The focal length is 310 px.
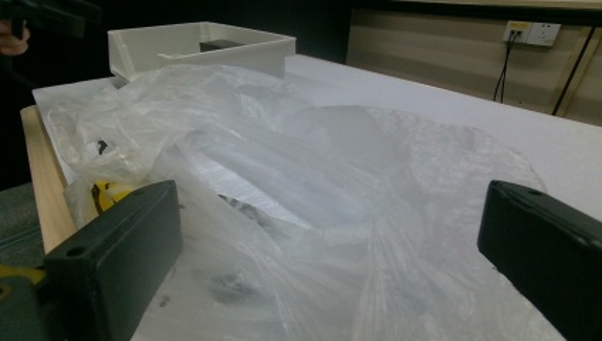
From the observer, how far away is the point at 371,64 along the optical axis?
68.22 inches

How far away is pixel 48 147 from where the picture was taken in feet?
1.23

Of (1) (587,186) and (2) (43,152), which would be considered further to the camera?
(2) (43,152)

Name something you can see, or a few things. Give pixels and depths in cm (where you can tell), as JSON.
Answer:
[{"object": "bag", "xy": [320, 176]}, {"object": "tray", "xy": [206, 43], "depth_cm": 54.7}]

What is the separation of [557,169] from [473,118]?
12.2cm

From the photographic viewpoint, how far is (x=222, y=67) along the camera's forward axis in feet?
1.08

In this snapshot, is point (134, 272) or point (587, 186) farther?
point (587, 186)

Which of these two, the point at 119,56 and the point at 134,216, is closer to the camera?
the point at 134,216

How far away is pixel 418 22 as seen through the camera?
1471mm

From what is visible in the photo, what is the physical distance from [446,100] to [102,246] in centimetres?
48.1

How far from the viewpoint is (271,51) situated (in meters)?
0.44

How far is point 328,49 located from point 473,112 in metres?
1.11

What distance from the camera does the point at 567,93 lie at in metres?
1.22

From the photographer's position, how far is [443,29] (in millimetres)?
1407

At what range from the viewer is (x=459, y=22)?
4.436 feet

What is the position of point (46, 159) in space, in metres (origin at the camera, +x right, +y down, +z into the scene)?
(-0.291, -0.012, 0.350)

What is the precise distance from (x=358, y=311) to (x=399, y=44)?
1646 mm

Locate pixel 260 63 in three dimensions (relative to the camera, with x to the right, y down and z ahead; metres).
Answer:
(-0.056, -0.150, 0.434)
